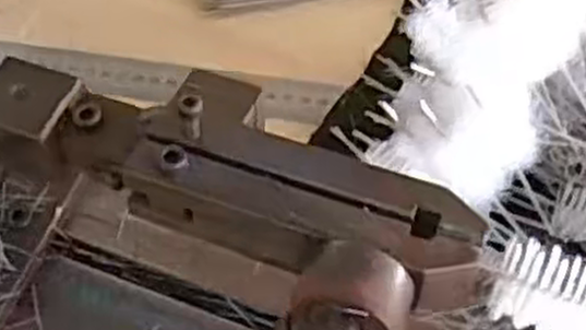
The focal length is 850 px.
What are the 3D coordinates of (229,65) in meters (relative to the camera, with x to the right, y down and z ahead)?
(-0.038, -0.059, 0.499)

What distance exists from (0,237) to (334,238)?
188 mm

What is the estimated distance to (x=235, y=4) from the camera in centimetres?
51.6

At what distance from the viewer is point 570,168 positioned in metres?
0.43

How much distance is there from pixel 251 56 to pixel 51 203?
0.550ft

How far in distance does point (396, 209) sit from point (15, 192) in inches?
8.17

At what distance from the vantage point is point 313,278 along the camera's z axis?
25.3 cm

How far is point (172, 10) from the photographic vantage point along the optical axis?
1.696ft

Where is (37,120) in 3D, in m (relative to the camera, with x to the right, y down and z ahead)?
(-0.086, -0.015, 0.283)

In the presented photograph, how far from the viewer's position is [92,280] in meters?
0.38

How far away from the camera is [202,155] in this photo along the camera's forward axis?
26.9cm

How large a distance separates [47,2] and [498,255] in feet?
1.01

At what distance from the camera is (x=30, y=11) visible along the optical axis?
1.678 ft

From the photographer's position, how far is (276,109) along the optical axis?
0.48 meters

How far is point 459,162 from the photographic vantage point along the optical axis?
38.4 cm

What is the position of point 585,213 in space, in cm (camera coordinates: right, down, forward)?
(14.3, 2.3, 42.4)
